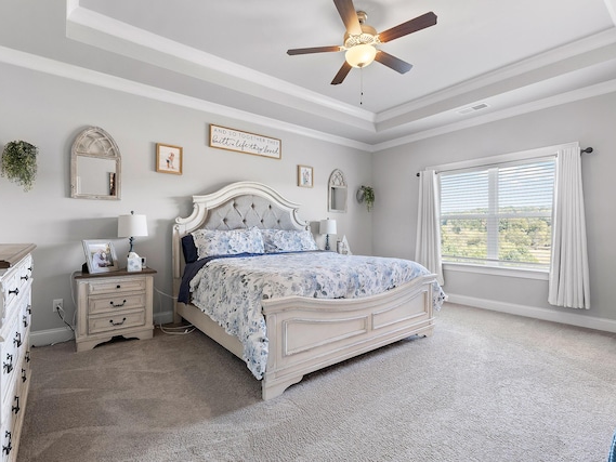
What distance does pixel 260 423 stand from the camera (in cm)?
182

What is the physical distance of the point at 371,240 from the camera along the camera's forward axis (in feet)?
19.3

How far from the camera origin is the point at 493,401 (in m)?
2.02

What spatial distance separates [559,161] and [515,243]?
3.56 feet

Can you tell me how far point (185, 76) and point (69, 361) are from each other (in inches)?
108

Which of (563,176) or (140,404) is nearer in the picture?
(140,404)

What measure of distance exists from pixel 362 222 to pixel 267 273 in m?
3.69

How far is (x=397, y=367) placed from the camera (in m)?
2.52

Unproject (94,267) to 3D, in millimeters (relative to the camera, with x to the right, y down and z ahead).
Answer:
(-1943, 336, 2985)

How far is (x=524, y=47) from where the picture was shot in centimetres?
307

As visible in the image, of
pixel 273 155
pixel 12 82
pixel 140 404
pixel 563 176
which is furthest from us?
pixel 273 155

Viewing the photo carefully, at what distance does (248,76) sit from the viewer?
3627mm

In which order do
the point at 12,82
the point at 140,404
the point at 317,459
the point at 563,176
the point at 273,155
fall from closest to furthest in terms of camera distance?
the point at 317,459
the point at 140,404
the point at 12,82
the point at 563,176
the point at 273,155

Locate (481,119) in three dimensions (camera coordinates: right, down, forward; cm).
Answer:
(234, -151, 432)

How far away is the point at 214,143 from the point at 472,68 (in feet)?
10.1

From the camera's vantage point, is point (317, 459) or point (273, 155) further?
point (273, 155)

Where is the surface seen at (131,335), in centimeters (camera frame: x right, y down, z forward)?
(-165, 99, 306)

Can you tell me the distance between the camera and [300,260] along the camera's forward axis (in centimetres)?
318

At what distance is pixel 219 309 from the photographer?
258 cm

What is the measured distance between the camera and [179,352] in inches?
111

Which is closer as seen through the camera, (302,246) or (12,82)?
(12,82)

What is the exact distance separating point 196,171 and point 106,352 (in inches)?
83.7

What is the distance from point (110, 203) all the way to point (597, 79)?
5.16 meters
